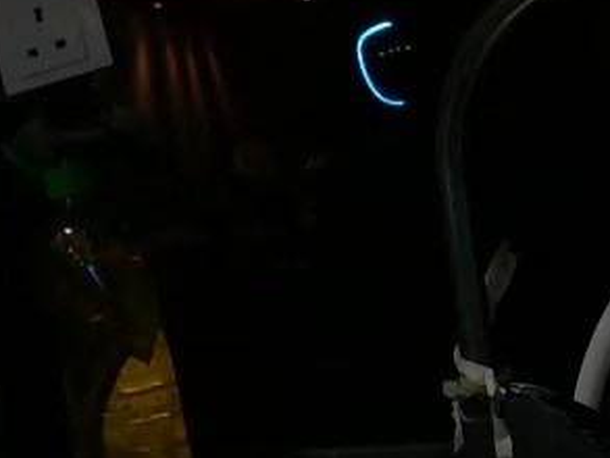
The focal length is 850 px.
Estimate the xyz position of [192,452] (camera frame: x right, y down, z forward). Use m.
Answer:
(-0.068, 0.133, 0.488)

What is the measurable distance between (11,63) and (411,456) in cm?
35.7

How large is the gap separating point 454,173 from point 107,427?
0.260 metres

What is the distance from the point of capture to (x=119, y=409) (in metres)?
0.499

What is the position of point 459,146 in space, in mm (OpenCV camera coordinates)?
(71, -39, 416)

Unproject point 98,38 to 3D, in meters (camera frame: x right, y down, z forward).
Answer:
(-0.130, -0.120, 0.520)

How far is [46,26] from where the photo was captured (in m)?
0.526

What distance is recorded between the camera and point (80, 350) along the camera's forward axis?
1.621ft

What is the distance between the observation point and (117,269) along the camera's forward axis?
47.4 centimetres

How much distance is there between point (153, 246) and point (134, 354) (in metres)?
0.077

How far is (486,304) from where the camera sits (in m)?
0.436

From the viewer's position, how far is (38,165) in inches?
18.64

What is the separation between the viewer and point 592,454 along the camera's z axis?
87 millimetres

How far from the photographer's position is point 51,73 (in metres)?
0.530

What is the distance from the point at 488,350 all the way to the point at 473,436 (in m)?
0.050

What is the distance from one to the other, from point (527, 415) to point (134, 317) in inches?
15.69

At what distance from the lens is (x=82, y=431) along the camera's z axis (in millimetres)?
508
